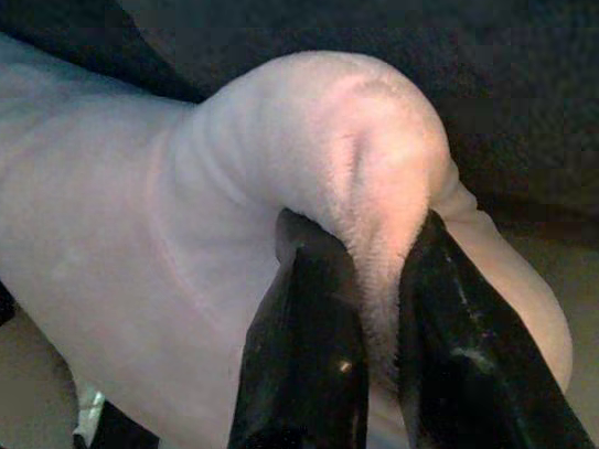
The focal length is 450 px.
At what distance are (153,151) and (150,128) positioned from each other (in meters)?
0.012

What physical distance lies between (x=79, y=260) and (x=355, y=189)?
0.133 meters

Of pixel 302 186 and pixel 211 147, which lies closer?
pixel 302 186

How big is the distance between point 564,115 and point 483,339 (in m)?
0.053

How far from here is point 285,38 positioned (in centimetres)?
10.0

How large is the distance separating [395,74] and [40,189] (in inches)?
5.82

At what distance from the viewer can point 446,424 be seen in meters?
0.064

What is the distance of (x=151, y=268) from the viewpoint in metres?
0.148

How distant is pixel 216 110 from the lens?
109 millimetres

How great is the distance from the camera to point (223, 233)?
0.417 feet

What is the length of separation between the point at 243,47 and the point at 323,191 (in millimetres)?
53

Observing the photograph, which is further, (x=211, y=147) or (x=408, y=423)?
(x=211, y=147)

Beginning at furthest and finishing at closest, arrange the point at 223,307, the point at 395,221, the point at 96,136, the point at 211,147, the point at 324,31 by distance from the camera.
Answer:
the point at 96,136 → the point at 223,307 → the point at 211,147 → the point at 324,31 → the point at 395,221

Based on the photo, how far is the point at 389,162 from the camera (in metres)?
0.074

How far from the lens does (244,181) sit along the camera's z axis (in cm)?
10.8

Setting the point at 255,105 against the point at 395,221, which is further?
the point at 255,105

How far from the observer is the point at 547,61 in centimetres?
7.7

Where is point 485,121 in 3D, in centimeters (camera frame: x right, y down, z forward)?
(4.2, -2.3, 9.8)

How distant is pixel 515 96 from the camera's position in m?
0.087

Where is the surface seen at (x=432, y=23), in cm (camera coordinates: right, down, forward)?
(2.5, -3.7, 8.1)

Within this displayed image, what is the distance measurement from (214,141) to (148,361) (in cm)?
9.9

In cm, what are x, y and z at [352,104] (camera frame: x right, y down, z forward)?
(0.9, -2.1, 7.8)

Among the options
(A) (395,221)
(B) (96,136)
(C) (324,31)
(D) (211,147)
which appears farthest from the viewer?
(B) (96,136)
